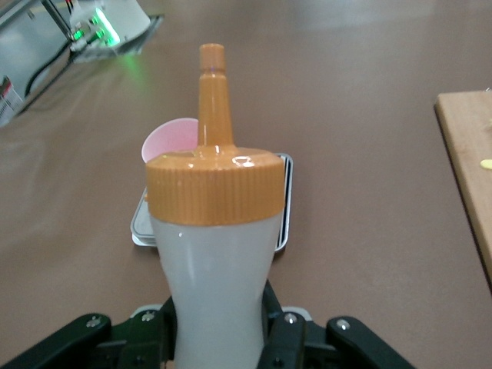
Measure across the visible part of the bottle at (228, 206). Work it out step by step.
Actual span ~ 5.0 cm
Endpoints: (149, 206), (283, 206)
Apparent span = 283 - 149 = 134 px
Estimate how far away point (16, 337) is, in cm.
36.1
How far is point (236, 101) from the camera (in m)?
0.543
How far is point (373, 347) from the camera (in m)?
0.098
